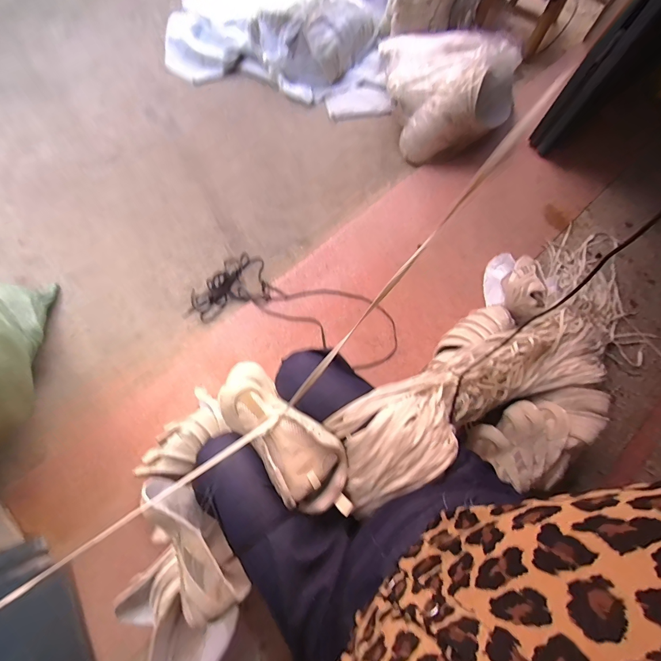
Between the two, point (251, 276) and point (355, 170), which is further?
point (355, 170)

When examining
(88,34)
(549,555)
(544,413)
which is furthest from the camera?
(88,34)

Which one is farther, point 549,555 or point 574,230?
point 574,230

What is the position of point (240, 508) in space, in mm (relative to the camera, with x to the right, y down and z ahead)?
(-120, 236, 453)

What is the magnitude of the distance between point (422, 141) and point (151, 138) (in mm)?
963

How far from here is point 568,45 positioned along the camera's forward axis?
162.4 cm

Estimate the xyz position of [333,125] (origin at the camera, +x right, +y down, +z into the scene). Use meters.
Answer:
(0.010, -0.772, 1.281)

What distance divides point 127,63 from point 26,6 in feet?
2.176

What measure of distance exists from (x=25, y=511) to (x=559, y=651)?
1.088m

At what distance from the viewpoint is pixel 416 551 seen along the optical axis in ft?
1.022

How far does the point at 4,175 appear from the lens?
3.818 ft

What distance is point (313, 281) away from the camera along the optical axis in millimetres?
1037

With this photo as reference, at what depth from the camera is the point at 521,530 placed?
0.227m

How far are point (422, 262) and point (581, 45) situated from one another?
1.496 metres

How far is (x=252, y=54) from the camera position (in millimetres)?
1358

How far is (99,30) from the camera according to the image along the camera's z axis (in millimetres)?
1437

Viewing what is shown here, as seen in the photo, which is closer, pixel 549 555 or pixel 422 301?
pixel 549 555

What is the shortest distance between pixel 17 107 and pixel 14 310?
96.0cm

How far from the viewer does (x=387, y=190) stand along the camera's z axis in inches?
47.50

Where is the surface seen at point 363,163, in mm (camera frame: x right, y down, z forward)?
(118, -595, 1216)

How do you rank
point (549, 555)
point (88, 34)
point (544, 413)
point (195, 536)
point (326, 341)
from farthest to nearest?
point (88, 34), point (326, 341), point (544, 413), point (195, 536), point (549, 555)

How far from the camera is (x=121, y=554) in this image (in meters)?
0.843

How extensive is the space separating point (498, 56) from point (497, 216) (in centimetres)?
47.0
